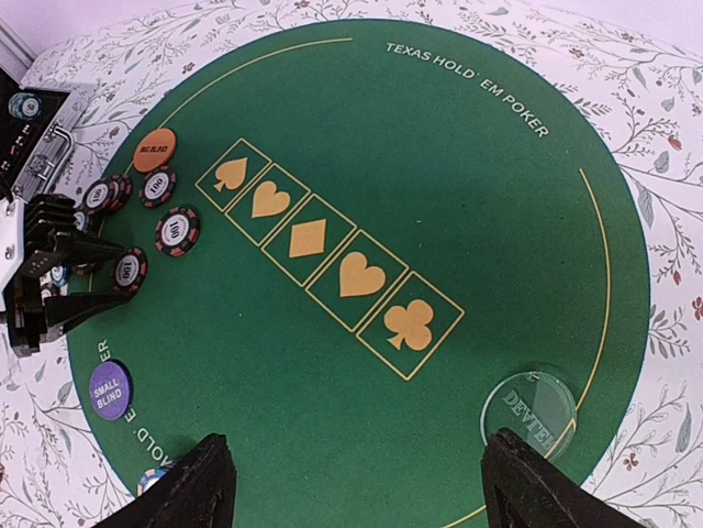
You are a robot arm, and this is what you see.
After rotating the image a quarter turn to the right, would the card at 415,319 sit below or above the orange BIG BLIND button at 157,147?
below

If a marble started at the orange BIG BLIND button at 157,147 and rolled straight toward the left edge of the photo, would it cross the photo's centre line?
no

With x increasing rightward in the image, would sorting the list [the purple button at 111,385, the card at 415,319] by ascending x leave it unchanged?
yes

Moving your eyes downward from the top of the picture, which do you hit first: the purple button at 111,385 or the orange BIG BLIND button at 157,147?
the orange BIG BLIND button

